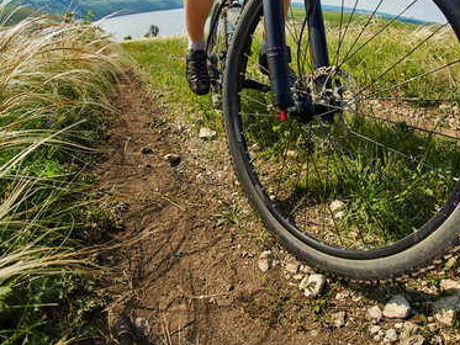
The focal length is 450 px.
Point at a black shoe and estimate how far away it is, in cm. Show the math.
Location: (197, 72)
Edges: (194, 49), (201, 94)
Span in pixels = sqrt((201 - 194)^2 + (94 - 49)^2) = 46 px
Physical span: about 17.0 cm
Depth = focal length * physical span / span in pixels = 450 * 17.0 / 46 = 166.3 cm
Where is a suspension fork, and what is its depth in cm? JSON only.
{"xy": [278, 5], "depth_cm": 104.7}
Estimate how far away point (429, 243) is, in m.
0.840
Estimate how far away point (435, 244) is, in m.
0.832
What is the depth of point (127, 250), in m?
1.076
